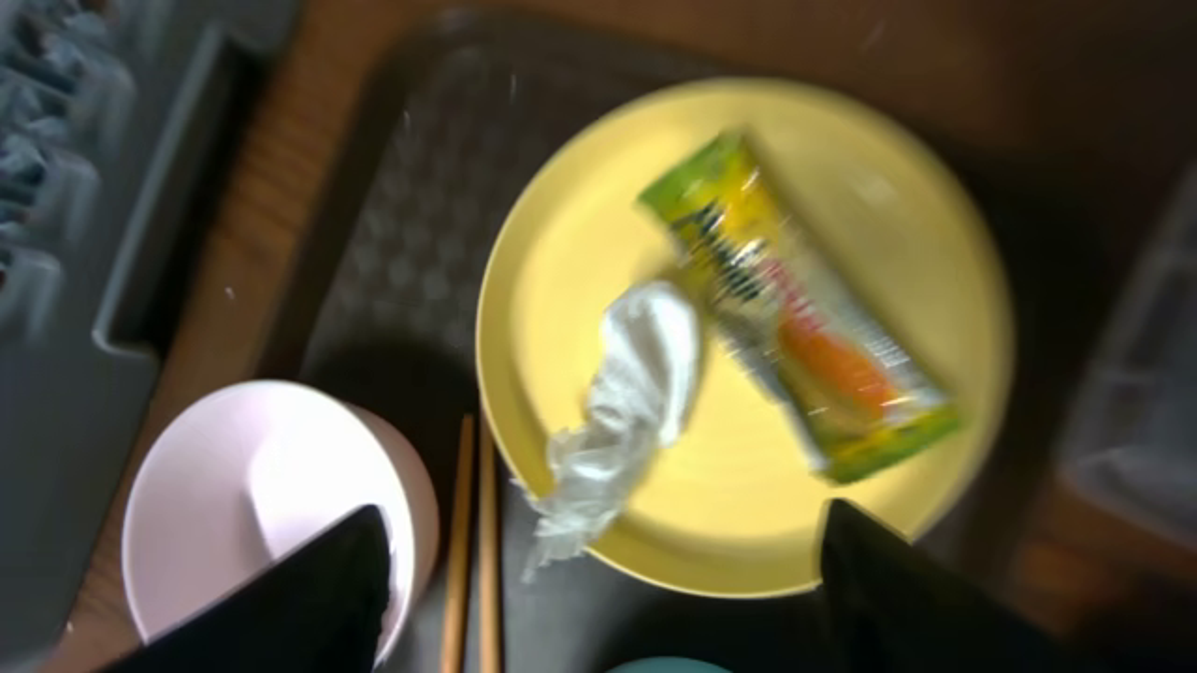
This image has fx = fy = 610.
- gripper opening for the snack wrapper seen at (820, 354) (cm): 5
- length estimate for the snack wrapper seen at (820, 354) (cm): 13
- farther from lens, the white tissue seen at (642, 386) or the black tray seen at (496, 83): black tray
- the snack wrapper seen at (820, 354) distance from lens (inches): 9
